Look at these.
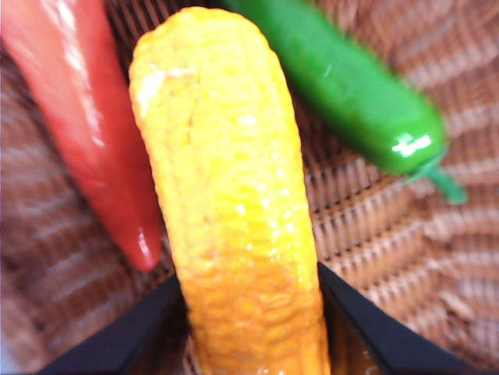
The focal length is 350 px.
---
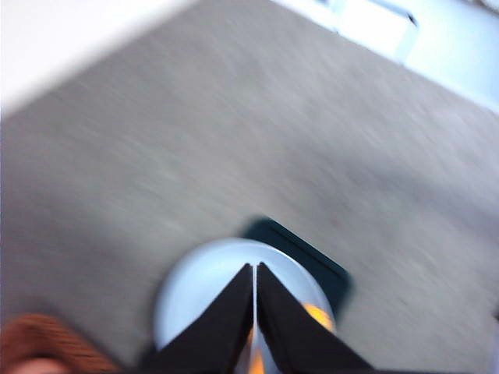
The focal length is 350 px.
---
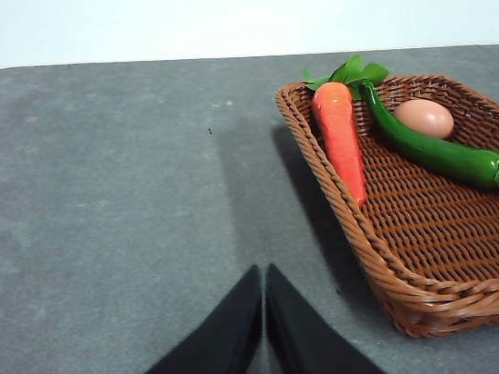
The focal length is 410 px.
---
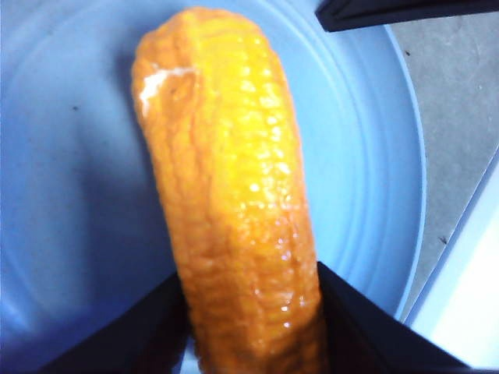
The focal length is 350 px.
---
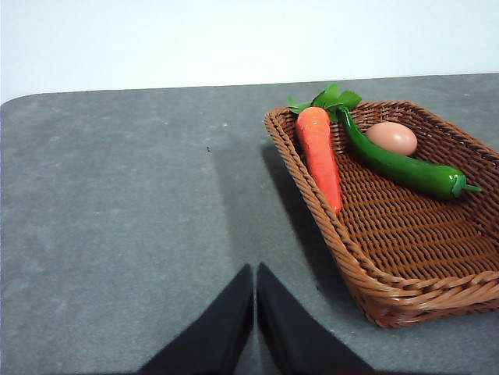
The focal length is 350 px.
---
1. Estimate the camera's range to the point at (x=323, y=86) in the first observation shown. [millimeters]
139mm
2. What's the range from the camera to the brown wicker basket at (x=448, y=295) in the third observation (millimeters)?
190mm
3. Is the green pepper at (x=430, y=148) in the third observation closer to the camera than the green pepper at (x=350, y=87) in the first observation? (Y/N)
N
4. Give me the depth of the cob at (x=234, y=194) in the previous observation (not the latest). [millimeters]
97mm
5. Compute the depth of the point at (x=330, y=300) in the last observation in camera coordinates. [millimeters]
267mm
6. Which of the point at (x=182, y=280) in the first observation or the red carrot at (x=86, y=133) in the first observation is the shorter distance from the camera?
the point at (x=182, y=280) in the first observation
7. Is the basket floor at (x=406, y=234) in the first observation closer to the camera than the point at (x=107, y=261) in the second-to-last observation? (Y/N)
N
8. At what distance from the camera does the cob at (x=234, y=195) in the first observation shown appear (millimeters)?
80mm
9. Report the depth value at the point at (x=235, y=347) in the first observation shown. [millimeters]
84mm
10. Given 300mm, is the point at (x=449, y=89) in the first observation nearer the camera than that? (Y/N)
Y
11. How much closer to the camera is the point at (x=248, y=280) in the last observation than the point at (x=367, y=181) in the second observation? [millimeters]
505mm
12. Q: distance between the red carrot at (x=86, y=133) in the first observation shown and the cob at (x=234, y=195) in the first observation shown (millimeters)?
77mm
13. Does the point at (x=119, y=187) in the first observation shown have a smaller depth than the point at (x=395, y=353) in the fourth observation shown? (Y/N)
N
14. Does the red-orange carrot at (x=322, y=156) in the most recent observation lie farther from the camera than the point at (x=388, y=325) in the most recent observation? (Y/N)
Y
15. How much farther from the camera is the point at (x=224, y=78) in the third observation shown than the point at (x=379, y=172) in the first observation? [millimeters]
468mm
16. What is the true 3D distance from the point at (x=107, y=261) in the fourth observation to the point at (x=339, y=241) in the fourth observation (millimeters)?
111mm
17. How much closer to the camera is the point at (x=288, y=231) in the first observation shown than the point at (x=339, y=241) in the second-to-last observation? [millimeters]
100mm
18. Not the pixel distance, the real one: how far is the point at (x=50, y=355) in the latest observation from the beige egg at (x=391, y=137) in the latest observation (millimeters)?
377mm
